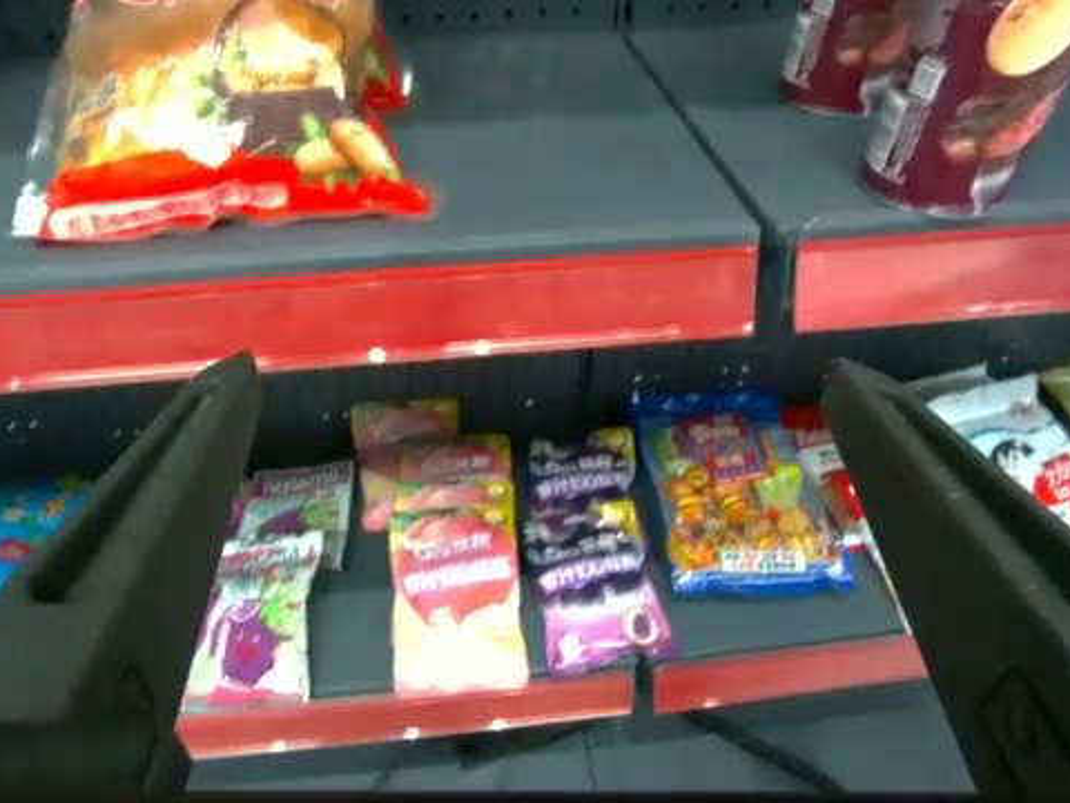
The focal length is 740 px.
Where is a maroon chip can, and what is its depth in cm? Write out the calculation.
Position in the image: (970, 99)
Endpoints: (902, 66), (1047, 119)
Size in pixels = √((1047 - 902)² + (119 - 66)²) = 154 px
Real size ≈ 6.1 cm
Distance from the camera = focal length × real size / size in pixels = 740 × 6.1 / 154 = 29.3 cm
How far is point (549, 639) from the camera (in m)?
0.63
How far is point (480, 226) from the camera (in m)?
0.34
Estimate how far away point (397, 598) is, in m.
0.66
